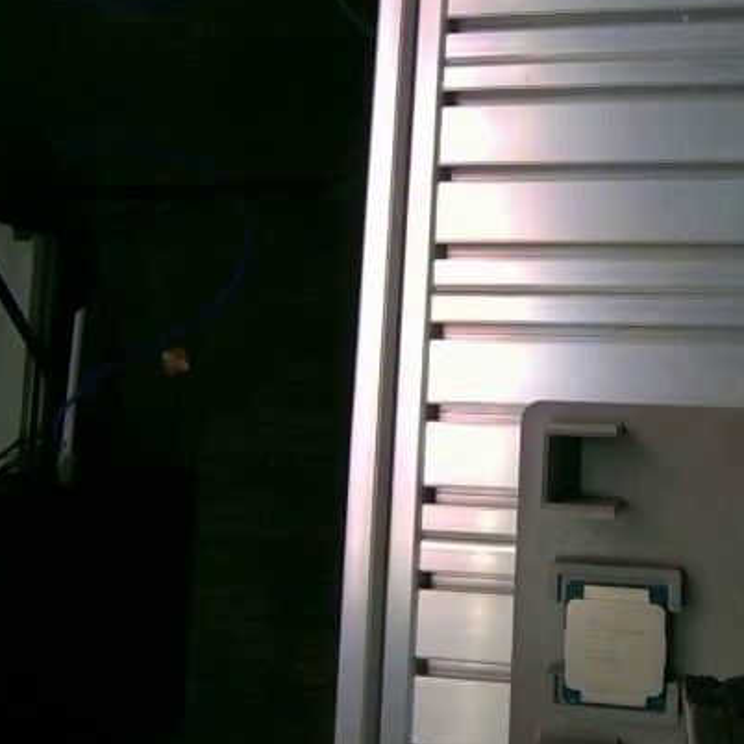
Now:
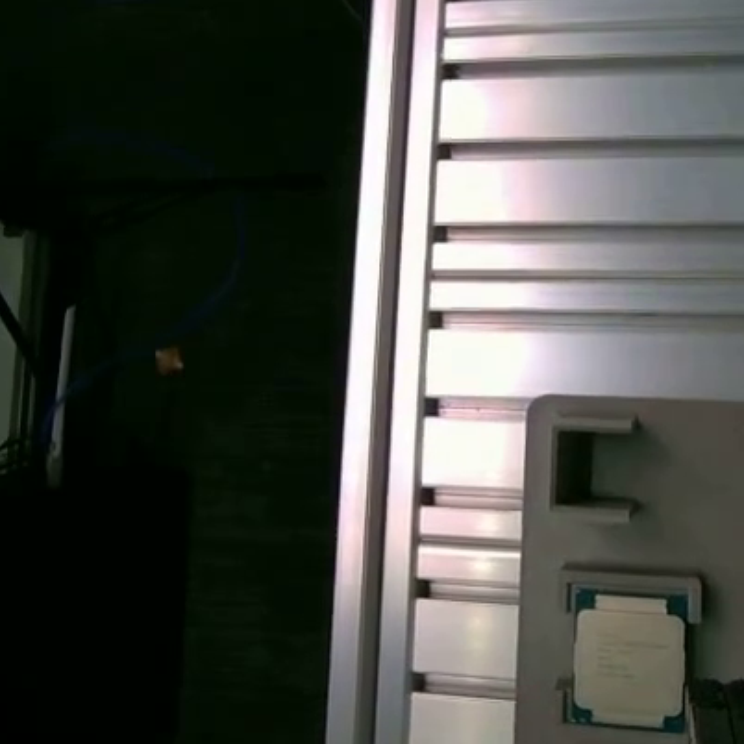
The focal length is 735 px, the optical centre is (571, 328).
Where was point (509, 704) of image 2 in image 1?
[505, 686]
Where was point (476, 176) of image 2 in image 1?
[476, 197]
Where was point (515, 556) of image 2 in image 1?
[510, 550]
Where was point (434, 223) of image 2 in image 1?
[435, 240]
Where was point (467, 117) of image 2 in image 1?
[467, 142]
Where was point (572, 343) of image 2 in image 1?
[565, 353]
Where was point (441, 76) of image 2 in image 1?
[441, 103]
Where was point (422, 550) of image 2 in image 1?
[425, 545]
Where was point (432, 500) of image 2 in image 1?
[433, 498]
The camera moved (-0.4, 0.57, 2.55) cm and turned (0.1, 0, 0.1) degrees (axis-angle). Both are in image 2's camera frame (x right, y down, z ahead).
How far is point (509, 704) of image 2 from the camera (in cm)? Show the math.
In image 1: (505, 686)
Lens distortion: small
Corrected for the turn = (505, 686) rotated by (-0.1, 0, -0.1) degrees = (506, 688)
Shift in y = 688 - 704 = -16 px
Pixels from centre = 688 - 328 = 360 px
Depth = (focal length · move down - pixels from centre · move ahead) / shift = (735 · 0.57 - 360 · 2.55) / (-16) = (418.95 - 918) / (-16) = -499.05 / (-16) = 31.2 cm
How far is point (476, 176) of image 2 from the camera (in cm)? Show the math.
In image 1: (476, 197)
Lens distortion: small
Corrected for the turn = (476, 197) rotated by (-0.1, 0, -0.1) degrees = (476, 198)
Shift in y = 198 - 176 = 22 px
Pixels from centre = 198 - 328 = -130 px
Depth = (focal length · move down - pixels from centre · move ahead) / shift = (735 · 0.57 - (-130) · 2.55) / 22 = (418.95 - (-331.5)) / 22 = 750.45 / 22 = 34.1 cm
